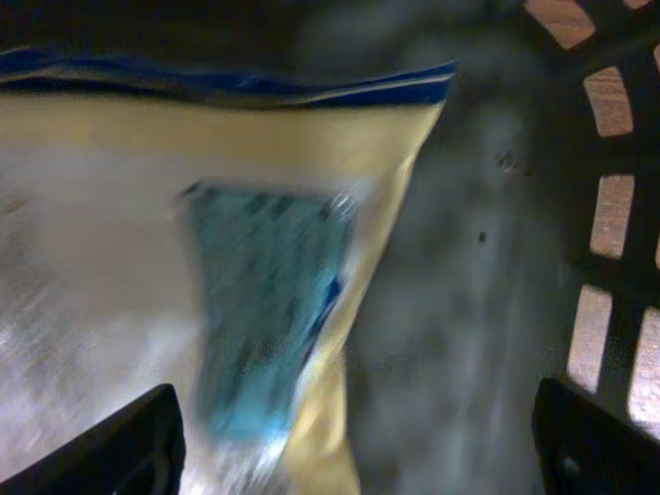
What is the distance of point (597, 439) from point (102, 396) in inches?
5.32

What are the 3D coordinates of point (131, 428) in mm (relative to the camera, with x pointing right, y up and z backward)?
(-34, -31, -78)

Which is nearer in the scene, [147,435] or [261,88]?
[147,435]

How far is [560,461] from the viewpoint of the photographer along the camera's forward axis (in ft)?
0.263

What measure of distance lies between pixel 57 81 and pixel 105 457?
10.9 centimetres

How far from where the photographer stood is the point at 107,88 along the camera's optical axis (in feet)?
0.433

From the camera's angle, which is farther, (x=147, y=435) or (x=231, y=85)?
(x=231, y=85)

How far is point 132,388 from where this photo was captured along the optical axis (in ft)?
0.460

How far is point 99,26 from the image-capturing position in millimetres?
130

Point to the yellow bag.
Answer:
[85, 248]

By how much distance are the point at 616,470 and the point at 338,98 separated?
11.0 centimetres

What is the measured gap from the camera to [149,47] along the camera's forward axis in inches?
5.13

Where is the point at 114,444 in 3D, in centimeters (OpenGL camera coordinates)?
(-3.4, -3.2, -7.3)

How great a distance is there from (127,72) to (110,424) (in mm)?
99

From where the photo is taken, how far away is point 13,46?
0.131 meters

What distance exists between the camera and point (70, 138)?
0.436 ft

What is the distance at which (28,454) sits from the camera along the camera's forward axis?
5.72 inches
